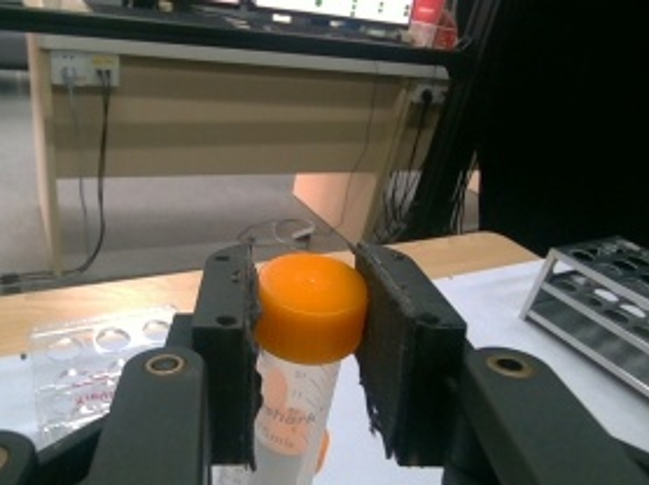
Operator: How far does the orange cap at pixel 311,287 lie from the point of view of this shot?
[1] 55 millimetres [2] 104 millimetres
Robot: [2] 104 millimetres
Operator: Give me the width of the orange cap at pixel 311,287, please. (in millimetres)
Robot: 20 millimetres
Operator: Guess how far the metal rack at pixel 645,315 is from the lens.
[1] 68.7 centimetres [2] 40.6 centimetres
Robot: [2] 40.6 centimetres
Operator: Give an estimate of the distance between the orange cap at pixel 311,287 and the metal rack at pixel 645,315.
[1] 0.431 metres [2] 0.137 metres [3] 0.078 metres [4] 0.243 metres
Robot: [1] 0.431 metres
